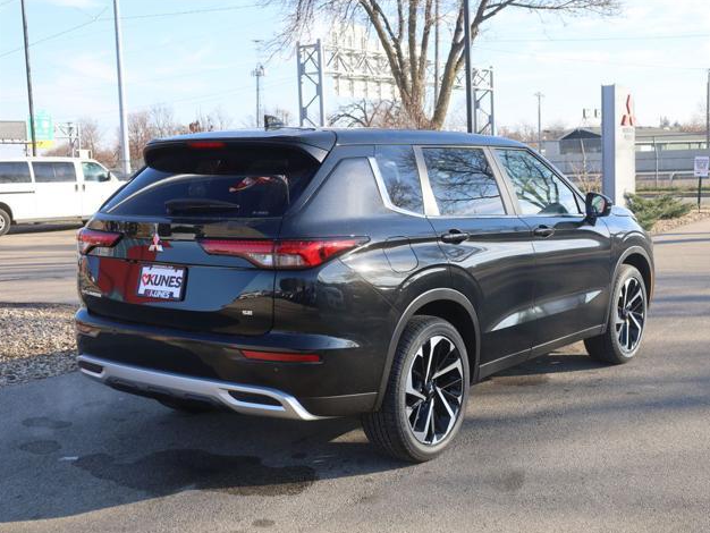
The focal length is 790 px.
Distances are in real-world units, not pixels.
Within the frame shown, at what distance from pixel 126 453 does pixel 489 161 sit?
289 cm

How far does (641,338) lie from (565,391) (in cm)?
132

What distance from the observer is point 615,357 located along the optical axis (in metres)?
6.31

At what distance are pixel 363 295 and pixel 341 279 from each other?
0.51ft

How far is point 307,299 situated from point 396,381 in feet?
2.39

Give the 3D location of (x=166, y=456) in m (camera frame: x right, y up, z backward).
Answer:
(-1.10, -1.10, -4.56)

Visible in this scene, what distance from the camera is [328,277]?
371 centimetres

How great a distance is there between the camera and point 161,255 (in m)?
3.98

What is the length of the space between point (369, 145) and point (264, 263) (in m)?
0.98

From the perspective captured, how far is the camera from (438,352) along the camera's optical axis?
440cm

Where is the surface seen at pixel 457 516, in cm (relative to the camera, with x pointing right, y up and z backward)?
(48, -118, -370)

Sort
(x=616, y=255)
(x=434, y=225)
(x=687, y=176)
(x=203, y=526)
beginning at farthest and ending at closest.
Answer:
(x=687, y=176) → (x=616, y=255) → (x=434, y=225) → (x=203, y=526)

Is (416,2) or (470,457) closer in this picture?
(470,457)

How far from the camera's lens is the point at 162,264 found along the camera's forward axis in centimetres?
400

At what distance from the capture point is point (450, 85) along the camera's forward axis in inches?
962

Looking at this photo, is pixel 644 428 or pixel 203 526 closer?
pixel 203 526

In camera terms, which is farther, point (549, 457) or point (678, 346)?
point (678, 346)

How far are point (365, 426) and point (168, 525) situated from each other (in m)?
1.14

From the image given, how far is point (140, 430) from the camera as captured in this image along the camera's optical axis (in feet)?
16.5

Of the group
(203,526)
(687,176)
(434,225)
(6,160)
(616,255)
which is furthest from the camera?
(687,176)

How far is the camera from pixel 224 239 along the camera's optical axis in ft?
12.4

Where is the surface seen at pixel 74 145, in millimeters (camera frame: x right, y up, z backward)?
(-24090, 10367, -67490)

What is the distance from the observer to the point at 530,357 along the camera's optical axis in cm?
529
